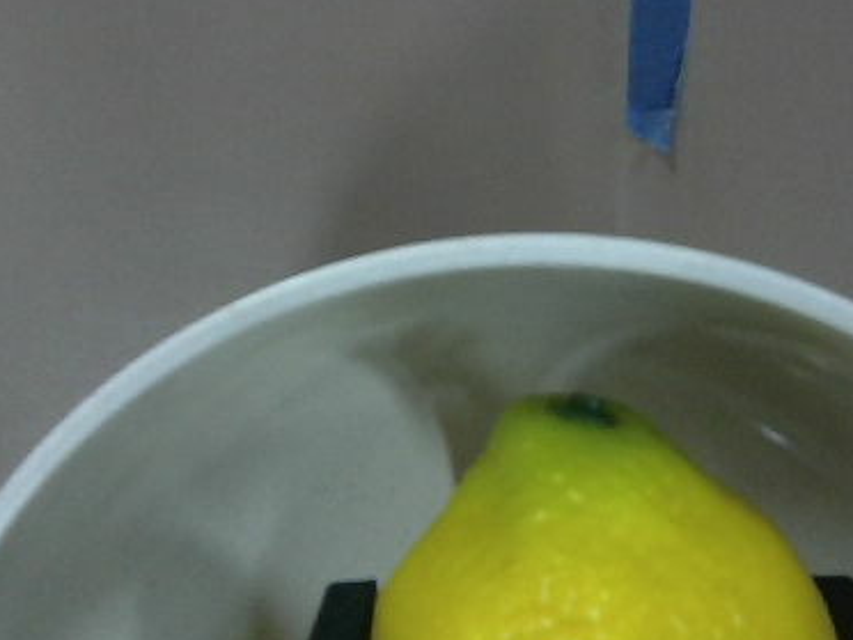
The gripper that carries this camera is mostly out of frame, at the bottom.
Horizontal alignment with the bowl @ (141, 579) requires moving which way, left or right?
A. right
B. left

B

